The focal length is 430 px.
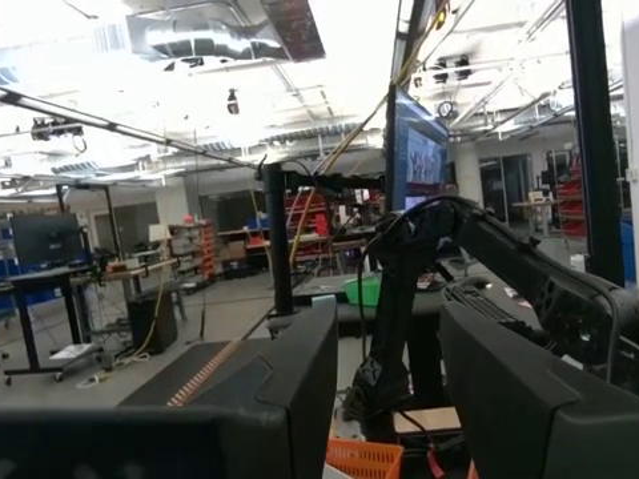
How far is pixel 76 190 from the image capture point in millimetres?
5387

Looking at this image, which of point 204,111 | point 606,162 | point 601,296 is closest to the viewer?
point 601,296

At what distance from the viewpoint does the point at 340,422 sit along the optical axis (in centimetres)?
74.6

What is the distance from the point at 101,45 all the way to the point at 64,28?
0.310m

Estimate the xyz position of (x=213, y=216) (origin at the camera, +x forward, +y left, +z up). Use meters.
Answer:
(5.777, 1.374, 0.304)

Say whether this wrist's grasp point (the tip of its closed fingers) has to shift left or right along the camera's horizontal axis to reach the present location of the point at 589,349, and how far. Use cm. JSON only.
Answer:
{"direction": "right", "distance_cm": 21.0}

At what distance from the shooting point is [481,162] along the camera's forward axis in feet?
17.822

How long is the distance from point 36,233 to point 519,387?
443.5cm

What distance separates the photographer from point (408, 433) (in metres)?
0.691

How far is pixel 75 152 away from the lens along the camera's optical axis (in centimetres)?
534.3

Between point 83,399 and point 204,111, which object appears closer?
point 83,399

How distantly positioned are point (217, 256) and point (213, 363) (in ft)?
7.572

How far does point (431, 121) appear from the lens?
1.225 meters

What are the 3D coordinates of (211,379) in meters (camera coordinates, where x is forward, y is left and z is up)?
(3.322, 0.816, -1.066)

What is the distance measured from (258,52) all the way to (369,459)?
3743 mm

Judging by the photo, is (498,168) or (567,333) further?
(498,168)

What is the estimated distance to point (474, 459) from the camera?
3.23 inches

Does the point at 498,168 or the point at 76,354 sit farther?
the point at 498,168

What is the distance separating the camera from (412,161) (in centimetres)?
103.8

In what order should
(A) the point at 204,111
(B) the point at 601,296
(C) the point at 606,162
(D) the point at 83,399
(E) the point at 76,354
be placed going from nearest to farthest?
(B) the point at 601,296, (C) the point at 606,162, (D) the point at 83,399, (E) the point at 76,354, (A) the point at 204,111

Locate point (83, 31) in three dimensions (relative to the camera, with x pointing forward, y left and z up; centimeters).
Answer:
(361.6, 189.9, 168.2)

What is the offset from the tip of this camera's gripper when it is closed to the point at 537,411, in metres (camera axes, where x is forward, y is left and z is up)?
(-0.050, -0.013, -0.004)

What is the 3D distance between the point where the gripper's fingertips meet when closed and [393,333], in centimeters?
52.0

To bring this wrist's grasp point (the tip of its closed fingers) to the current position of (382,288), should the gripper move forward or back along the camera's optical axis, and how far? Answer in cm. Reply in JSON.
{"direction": "forward", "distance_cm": 48.2}

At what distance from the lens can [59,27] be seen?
3618 millimetres

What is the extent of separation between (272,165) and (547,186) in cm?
532.8

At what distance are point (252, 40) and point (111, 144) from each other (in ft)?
8.838
